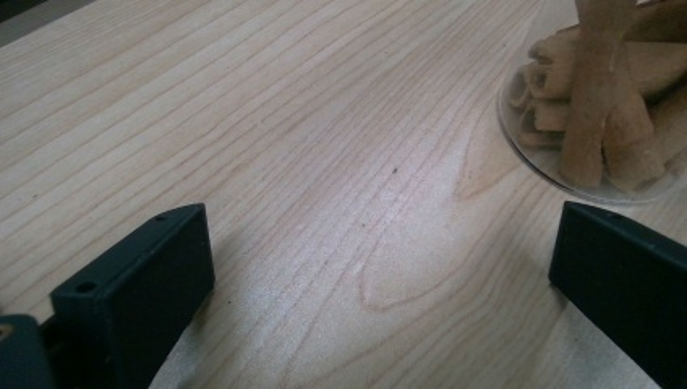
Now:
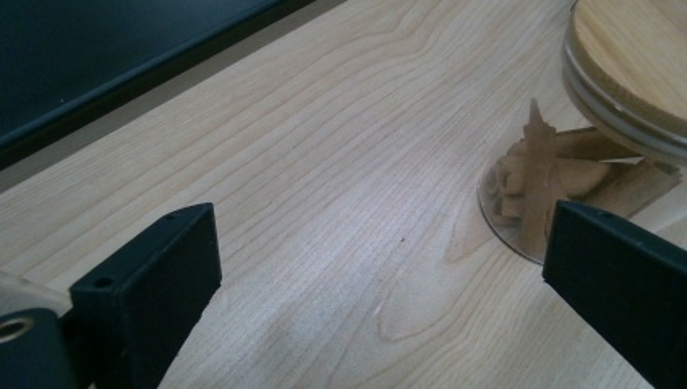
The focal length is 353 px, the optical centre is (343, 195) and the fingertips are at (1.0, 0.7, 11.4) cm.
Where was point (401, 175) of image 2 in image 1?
[392, 89]
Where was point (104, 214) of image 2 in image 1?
out of view
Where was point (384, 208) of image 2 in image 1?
[369, 130]
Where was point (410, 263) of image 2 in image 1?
[406, 201]
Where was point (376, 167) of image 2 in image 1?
[358, 80]
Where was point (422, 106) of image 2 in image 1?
[420, 4]
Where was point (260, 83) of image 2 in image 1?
out of view
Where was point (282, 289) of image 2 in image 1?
[225, 240]
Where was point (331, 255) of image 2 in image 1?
[294, 193]
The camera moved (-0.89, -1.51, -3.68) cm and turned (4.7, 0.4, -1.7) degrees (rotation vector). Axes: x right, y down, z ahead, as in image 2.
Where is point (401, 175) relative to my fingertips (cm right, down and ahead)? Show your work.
In image 1: (392, 89)
Lens distortion: small
Corrected for the turn = (392, 89) rotated by (-4.7, -0.4, 1.7) degrees = (391, 121)
Disparity in y = 121 - 175 = -54 px
Pixels from centre = 121 - 195 = -74 px
Depth = (focal length * move down - pixels from centre * move ahead) / disparity = (353 * (-1.51) - (-74) * (-3.68)) / (-54) = (-533.03 - 272.32) / (-54) = -805.35 / (-54) = 14.9 cm
Right of the camera = (x - centre x) * depth / focal length = (401 - 343) * 14.9 / 353 = 2.4 cm
Down from the camera = (y - centre y) * depth / focal length = (175 - 195) * 14.9 / 353 = -0.8 cm
From the fingertips = (right, down, depth) - fingertips = (2.4, -0.8, 14.9) - (1.0, 0.7, 11.4) = (1.4, -1.5, 3.5) cm
Between the fingers? no
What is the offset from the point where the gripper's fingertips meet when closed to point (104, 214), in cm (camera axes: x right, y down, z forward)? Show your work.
In image 1: out of view, so can't triangulate
Depth by eye: about 13.4 cm
Right of the camera = (x - centre x) * depth / focal length = (104 - 343) * 13.4 / 353 = -9.1 cm
Down from the camera = (y - centre y) * depth / focal length = (214 - 195) * 13.4 / 353 = 0.7 cm
From the fingertips = (right, down, depth) - fingertips = (-9.1, 0.7, 13.4) - (1.0, 0.7, 11.4) = (-10.1, 0.0, 2.0) cm
Between the fingers? no
